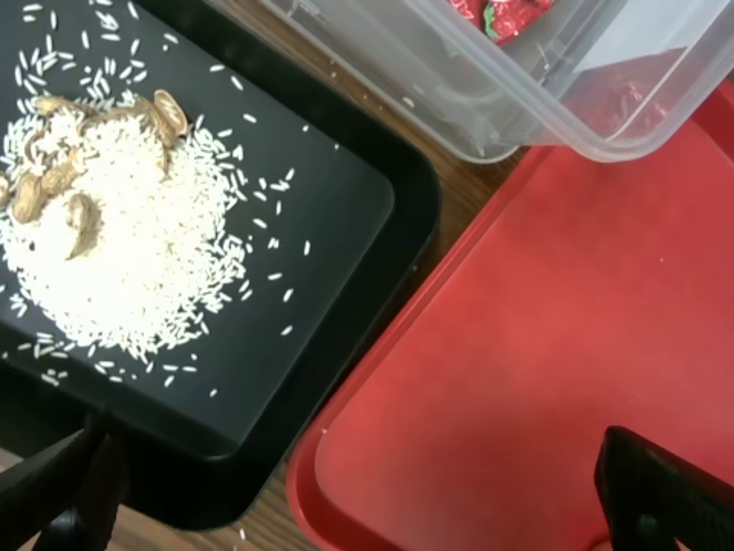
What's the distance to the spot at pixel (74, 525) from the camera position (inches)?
Somewhere near 3 in.
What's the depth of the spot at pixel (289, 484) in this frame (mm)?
240 mm, roughly.
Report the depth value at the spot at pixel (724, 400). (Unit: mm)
287 mm, roughly.
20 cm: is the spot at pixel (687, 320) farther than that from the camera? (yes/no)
yes
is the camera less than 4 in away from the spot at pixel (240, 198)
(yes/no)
no
